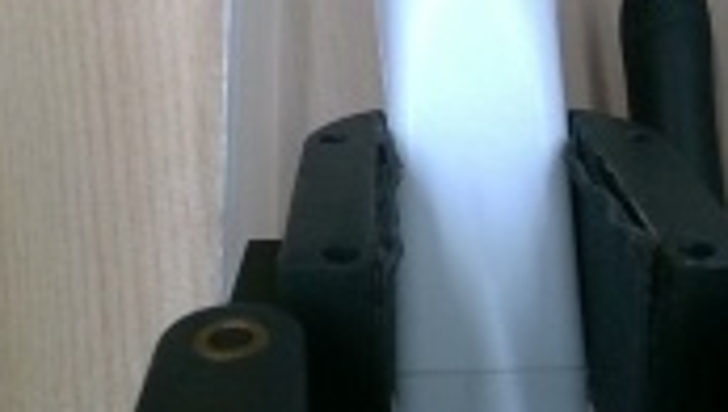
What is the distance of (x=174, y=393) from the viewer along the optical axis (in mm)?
65

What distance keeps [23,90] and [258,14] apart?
0.04m

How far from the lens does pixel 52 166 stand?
13.8cm

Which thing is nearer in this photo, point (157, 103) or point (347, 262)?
point (347, 262)

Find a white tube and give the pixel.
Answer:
(464, 14)

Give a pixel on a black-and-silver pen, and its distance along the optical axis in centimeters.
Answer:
(671, 60), 11.5 centimeters

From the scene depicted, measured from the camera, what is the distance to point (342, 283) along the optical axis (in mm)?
74

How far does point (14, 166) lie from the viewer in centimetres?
13.9

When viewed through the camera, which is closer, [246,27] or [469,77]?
[469,77]

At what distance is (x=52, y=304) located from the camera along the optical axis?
0.449 feet

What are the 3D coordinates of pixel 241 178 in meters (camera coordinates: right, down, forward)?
(-0.018, -0.004, 0.134)

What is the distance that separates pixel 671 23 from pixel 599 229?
0.04 metres

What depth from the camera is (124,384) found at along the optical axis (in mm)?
135

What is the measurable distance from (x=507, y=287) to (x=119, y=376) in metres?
0.07

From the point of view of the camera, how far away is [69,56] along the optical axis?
13.9 cm

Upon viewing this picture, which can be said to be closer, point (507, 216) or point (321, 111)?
point (507, 216)

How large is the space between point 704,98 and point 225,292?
7.1 cm

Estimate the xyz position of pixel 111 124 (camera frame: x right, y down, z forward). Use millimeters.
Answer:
(-37, -12, 137)

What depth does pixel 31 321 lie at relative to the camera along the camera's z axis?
13.7 centimetres
